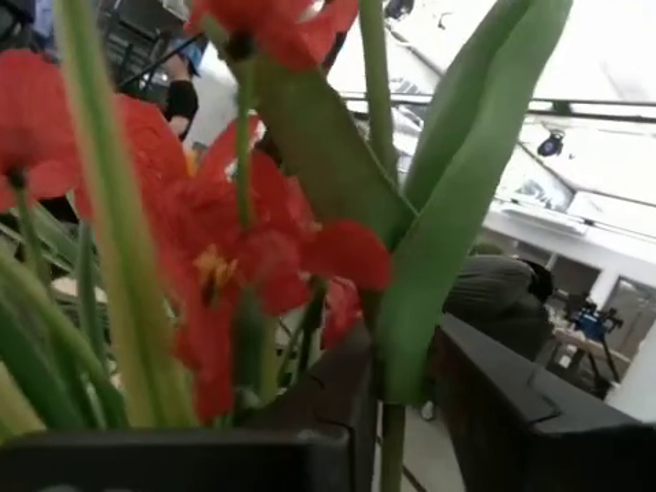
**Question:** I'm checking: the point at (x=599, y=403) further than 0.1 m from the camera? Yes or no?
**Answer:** no

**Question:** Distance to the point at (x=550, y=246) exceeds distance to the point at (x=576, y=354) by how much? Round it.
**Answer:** 0.7 m

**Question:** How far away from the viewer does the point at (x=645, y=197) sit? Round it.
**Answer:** 3.4 m

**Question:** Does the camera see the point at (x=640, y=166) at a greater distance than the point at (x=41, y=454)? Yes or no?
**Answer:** yes

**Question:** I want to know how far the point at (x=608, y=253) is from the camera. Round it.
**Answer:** 3.5 m

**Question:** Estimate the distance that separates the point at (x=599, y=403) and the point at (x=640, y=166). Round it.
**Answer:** 4.3 m

